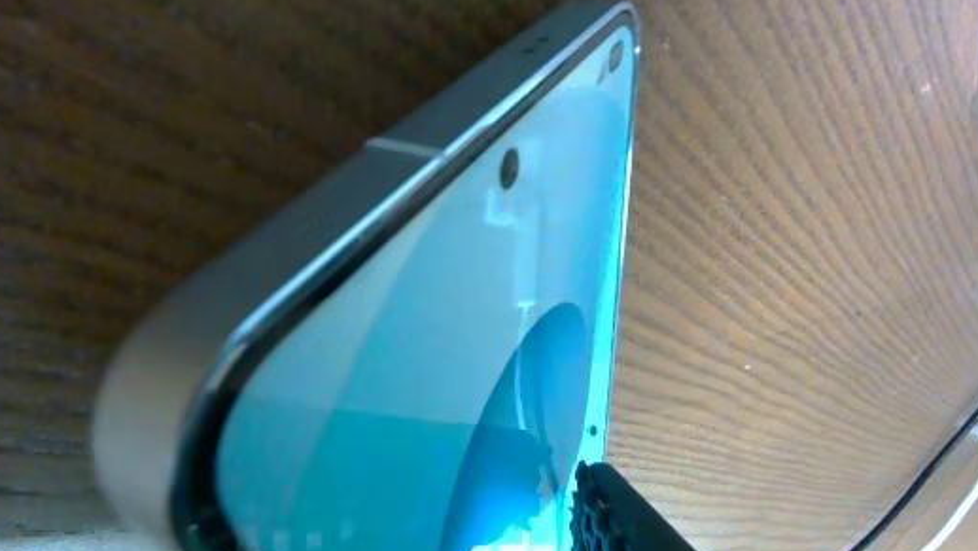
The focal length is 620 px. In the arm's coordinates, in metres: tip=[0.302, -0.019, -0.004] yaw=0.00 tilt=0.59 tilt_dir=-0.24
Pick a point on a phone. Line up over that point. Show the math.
Phone: at (350, 421)
Going straight down, the gripper lands at: (456, 499)
Error right in the picture ≈ -0.017 m
Error up in the picture ≈ 0.033 m
Picture right, in the arm's axes = (cos(yaw), sin(yaw)) = (cos(0.00), sin(0.00)) = (1.000, 0.000)
Picture up, in the arm's axes = (-sin(yaw), cos(yaw)) = (0.000, 1.000)
Move = error right × picture right + error up × picture up = -0.017 × (1.000, 0.000) + 0.033 × (0.000, 1.000) = (-0.017, 0.033) m
New position = tip + move = (0.302, -0.019) + (-0.017, 0.033) = (0.285, 0.014) m
Length of the move = √((-0.017)² + 0.033²) = 0.037 m
Already lined up (within 0.02 m)? 0.037 ≥ 0.02, so no
